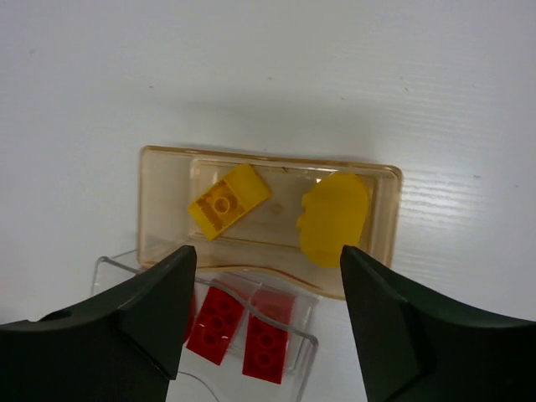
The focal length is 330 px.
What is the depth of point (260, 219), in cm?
26.2
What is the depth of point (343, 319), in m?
0.26
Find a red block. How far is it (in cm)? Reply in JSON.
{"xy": [220, 314], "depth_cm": 25.3}
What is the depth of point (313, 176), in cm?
24.9
